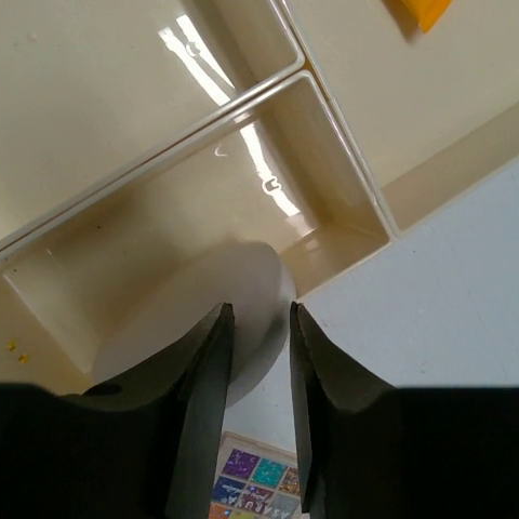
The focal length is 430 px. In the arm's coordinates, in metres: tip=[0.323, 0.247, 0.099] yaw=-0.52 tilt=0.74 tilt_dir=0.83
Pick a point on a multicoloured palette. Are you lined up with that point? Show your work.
Multicoloured palette: at (257, 480)
Going straight down, the gripper lands at: (255, 305)
Error right in the picture ≈ 0.012 m
Error up in the picture ≈ -0.130 m
Picture right, in the arm's axes = (cos(yaw), sin(yaw)) = (cos(-0.52), sin(-0.52)) = (0.868, -0.497)
Picture up, in the arm's axes = (-sin(yaw), cos(yaw)) = (0.497, 0.868)
Move = error right × picture right + error up × picture up = 0.012 × (0.868, -0.497) + (-0.130) × (0.497, 0.868) = (-0.054, -0.119) m
Target = tip + move = (0.323, 0.247) + (-0.054, -0.119) = (0.269, 0.128) m
Distance to move = √((-0.054)² + (-0.119)²) = 0.131 m
Lined up (within 0.02 m)? 0.131 ≥ 0.02, so no
